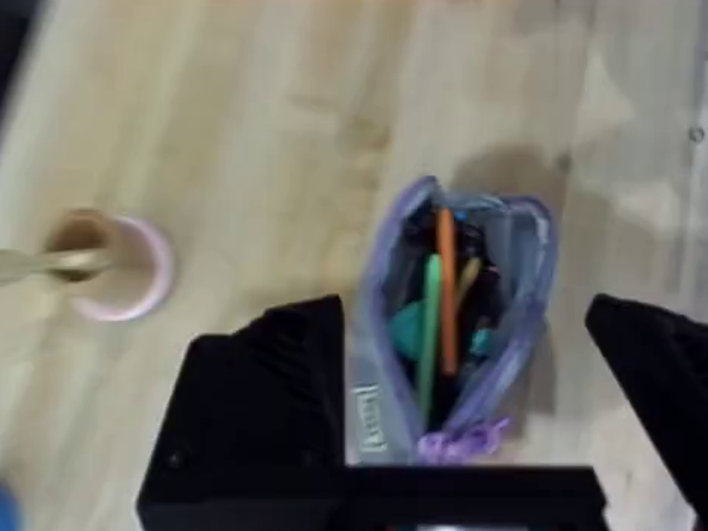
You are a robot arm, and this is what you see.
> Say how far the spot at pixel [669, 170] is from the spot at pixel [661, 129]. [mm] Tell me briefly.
roughly 33mm
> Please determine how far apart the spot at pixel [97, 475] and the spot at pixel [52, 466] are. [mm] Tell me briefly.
The distance is about 36mm.
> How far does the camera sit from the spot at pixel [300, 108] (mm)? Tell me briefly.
Depth: 444mm.
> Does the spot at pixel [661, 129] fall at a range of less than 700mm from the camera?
Yes
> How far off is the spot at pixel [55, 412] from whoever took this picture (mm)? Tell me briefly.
It's about 406mm away.
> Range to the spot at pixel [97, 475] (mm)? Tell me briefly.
Depth: 396mm.
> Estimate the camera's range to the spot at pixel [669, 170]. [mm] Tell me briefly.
Somewhere near 422mm.
